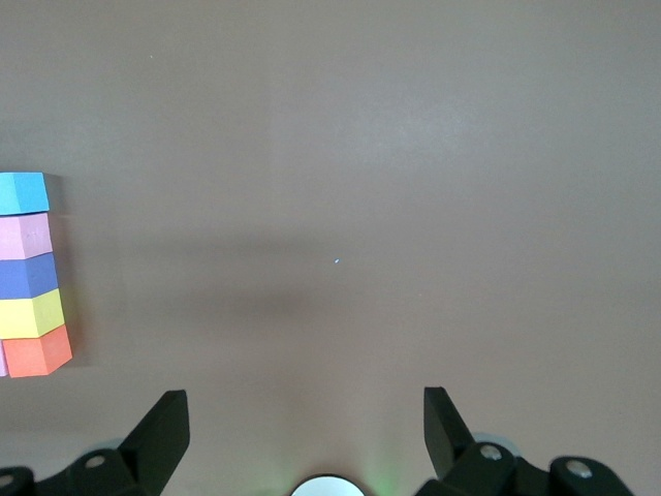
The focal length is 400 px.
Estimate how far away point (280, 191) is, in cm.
61.9
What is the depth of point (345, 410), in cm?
68.8
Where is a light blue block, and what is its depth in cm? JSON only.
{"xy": [24, 195], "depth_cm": 58.0}
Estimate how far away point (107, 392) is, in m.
0.692
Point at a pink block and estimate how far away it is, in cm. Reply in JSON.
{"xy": [24, 233], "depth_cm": 58.5}
